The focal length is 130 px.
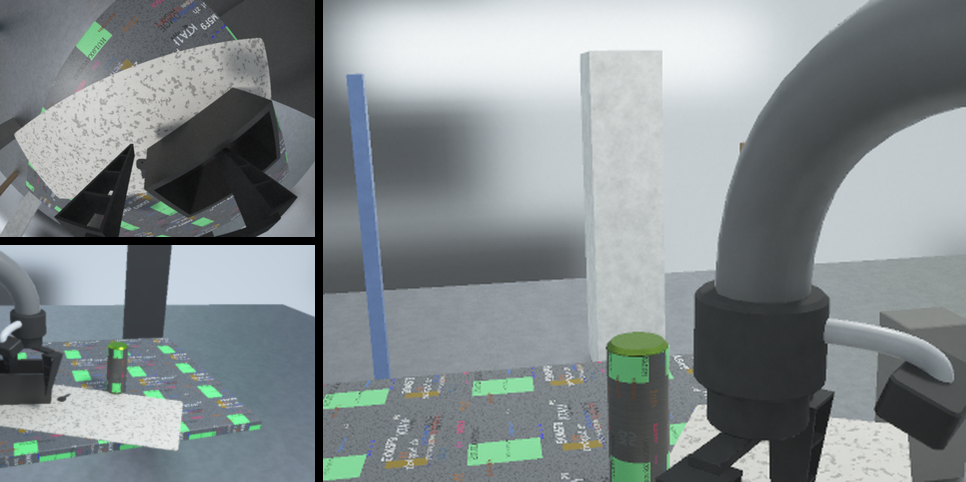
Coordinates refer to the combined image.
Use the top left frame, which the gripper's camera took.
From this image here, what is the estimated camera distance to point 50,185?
24.6cm

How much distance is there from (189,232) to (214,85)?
478 millimetres

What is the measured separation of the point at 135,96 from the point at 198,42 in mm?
111

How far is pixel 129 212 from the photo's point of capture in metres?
0.273

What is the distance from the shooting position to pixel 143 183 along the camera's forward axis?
22.9 cm

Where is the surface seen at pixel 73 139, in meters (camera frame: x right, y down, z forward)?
(-0.144, 0.037, 0.195)

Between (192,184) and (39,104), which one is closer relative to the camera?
(192,184)

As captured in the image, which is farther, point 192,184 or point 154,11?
point 192,184

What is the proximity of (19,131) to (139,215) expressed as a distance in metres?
0.359

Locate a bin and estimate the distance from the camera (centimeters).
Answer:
(206, 143), 12.2 centimeters

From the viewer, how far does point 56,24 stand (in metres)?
0.814

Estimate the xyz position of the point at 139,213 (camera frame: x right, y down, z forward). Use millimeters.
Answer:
(-44, 240, 275)

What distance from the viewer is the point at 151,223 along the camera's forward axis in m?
0.297

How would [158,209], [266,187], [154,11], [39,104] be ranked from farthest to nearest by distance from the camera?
[39,104] > [158,209] > [154,11] > [266,187]

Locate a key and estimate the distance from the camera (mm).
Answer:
(141,166), 209 mm

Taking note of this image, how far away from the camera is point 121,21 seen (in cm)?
13.8

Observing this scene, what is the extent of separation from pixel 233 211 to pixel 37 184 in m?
0.613

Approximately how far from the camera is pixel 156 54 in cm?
15.6

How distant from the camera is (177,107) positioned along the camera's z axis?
0.589 ft
